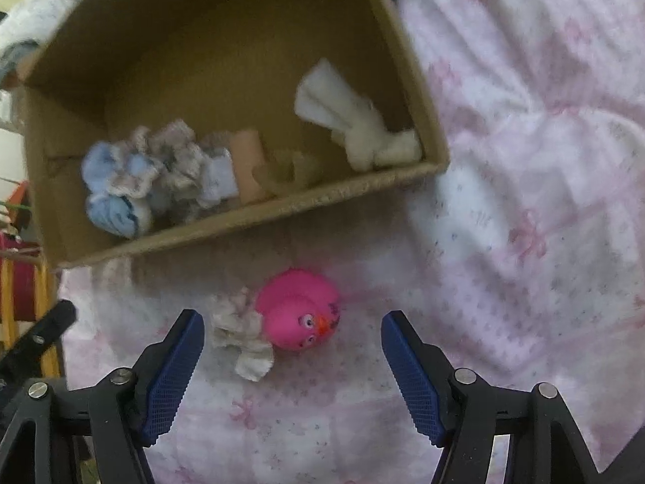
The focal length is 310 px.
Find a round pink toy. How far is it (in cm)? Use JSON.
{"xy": [297, 303], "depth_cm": 14.3}
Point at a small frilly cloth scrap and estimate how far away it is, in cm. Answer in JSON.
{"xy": [144, 177], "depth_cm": 18.7}
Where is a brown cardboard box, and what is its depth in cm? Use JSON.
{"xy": [205, 28], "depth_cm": 20.2}
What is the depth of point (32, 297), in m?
1.189
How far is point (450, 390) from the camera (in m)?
0.069
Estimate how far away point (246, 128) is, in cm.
20.6
